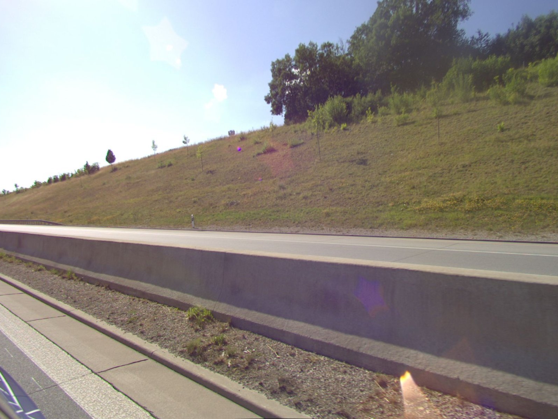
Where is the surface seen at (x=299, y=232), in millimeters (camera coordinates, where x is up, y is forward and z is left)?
(-1284, 20554, -1187)

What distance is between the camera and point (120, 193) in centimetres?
5893

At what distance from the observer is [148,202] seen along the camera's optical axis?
147ft

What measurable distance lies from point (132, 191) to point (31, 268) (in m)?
49.9

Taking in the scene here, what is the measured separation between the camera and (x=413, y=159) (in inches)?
1022

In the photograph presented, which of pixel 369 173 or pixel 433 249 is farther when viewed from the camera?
pixel 369 173

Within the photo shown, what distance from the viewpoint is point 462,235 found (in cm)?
1487

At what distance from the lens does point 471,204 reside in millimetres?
17477

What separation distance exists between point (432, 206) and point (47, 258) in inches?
680

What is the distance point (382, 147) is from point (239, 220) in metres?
14.7

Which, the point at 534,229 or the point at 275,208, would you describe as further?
the point at 275,208

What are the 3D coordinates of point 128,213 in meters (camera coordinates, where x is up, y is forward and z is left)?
(-0.52, 42.89, 18.51)

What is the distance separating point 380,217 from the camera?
64.6 feet

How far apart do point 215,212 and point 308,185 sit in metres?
8.92

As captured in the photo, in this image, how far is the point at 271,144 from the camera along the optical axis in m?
52.8

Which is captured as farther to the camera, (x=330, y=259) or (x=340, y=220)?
(x=340, y=220)

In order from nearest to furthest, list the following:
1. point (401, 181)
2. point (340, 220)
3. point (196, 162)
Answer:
point (340, 220), point (401, 181), point (196, 162)

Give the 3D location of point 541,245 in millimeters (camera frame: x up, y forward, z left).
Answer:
(-1180, 11737, -8887)

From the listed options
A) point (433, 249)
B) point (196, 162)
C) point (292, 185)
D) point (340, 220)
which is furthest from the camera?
point (196, 162)

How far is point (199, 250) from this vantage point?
12.2 m

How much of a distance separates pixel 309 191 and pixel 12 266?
67.2 ft

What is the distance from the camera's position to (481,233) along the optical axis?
48.8ft

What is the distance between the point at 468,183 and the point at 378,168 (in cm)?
809
